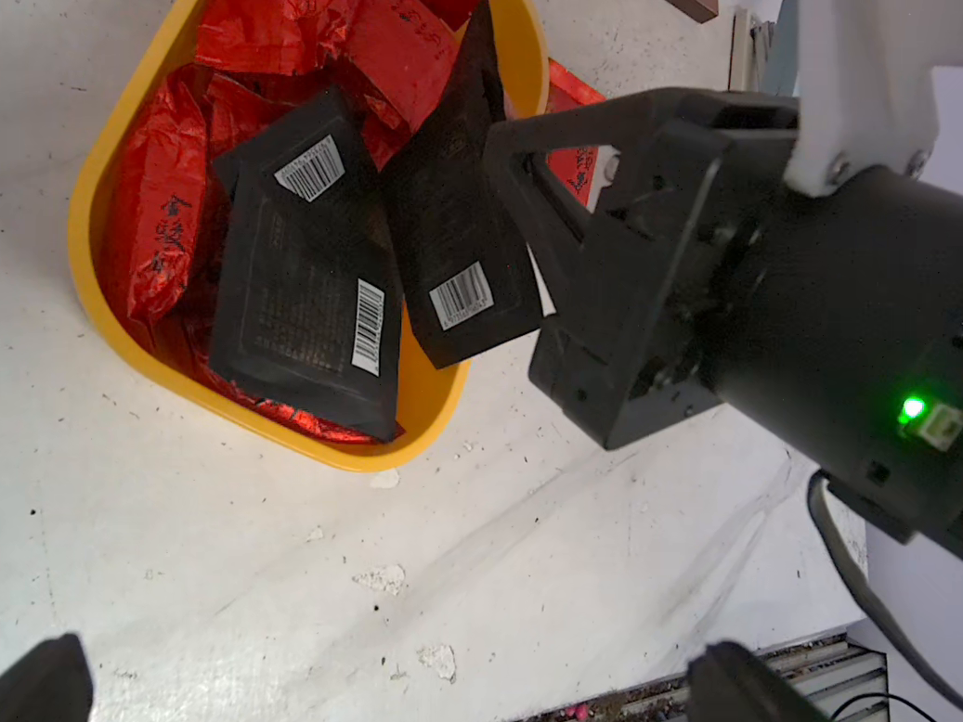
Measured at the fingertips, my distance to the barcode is 0.17 m.
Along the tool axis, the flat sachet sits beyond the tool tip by 0.16 m.
